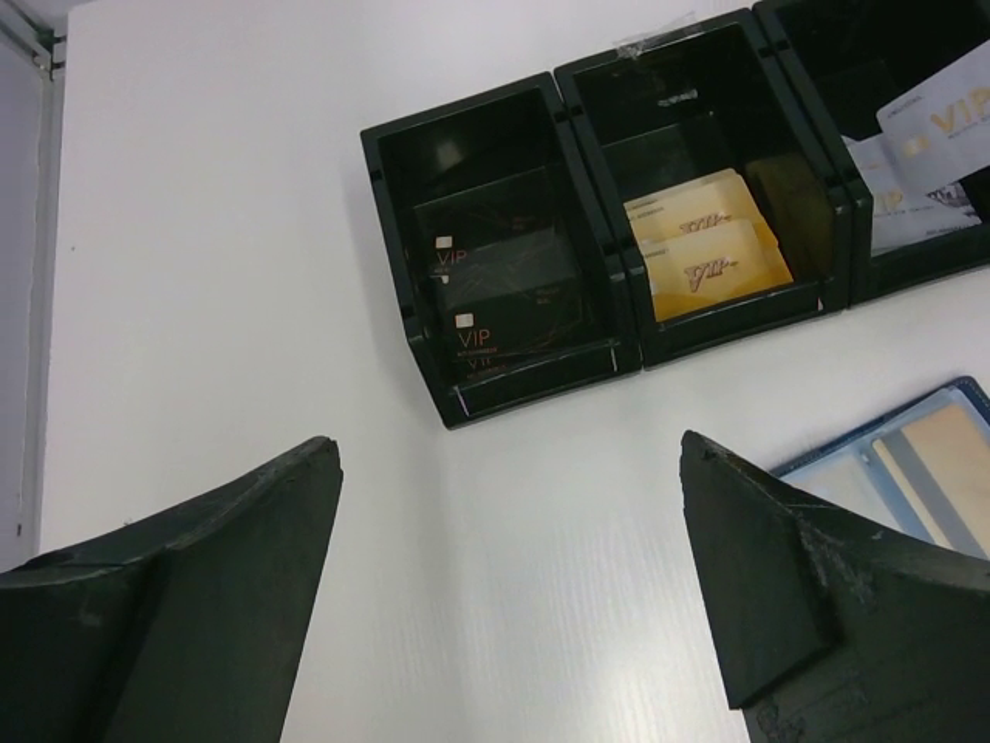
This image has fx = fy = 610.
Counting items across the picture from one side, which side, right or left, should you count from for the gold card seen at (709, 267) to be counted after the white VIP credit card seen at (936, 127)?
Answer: right
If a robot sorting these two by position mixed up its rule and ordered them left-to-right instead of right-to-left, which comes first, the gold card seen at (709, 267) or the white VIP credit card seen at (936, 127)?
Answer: the gold card
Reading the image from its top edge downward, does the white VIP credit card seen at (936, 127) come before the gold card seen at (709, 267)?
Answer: yes
